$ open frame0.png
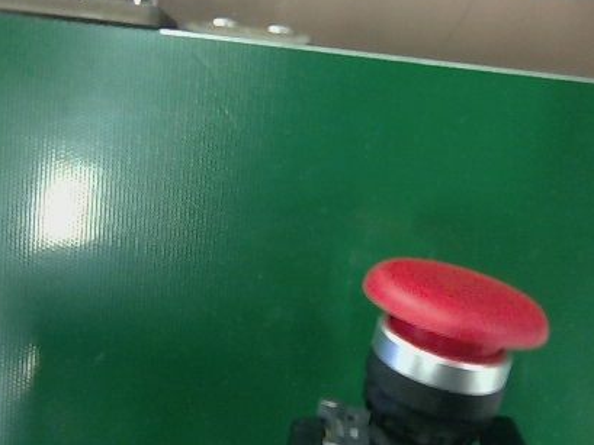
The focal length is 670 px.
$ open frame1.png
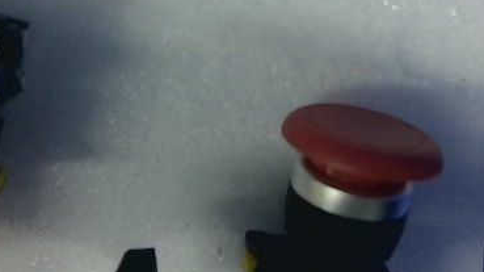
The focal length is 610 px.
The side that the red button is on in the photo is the right.
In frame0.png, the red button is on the right.
